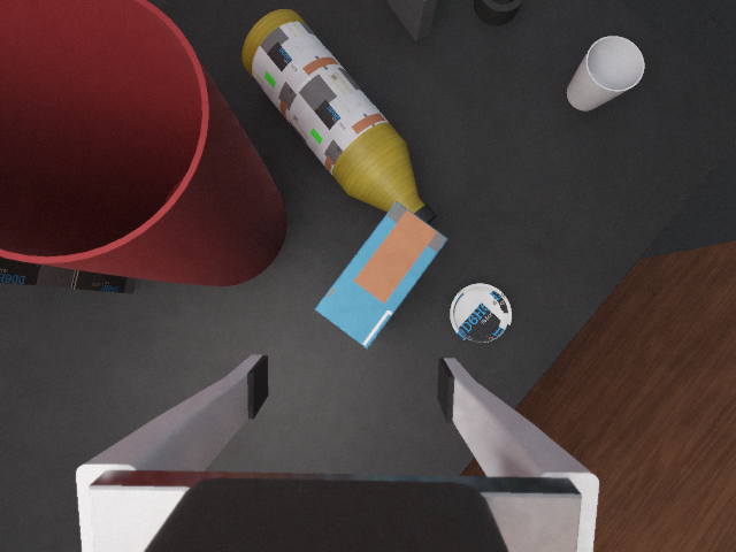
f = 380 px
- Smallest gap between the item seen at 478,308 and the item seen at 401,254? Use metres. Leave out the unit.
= 0.046
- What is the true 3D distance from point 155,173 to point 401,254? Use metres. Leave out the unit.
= 0.251
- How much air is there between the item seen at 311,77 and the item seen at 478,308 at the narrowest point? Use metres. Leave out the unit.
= 0.068
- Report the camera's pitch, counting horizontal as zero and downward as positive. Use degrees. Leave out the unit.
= 84
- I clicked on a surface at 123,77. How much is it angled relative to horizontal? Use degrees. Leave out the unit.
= 89
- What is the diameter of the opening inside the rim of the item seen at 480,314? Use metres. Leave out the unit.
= 0.053
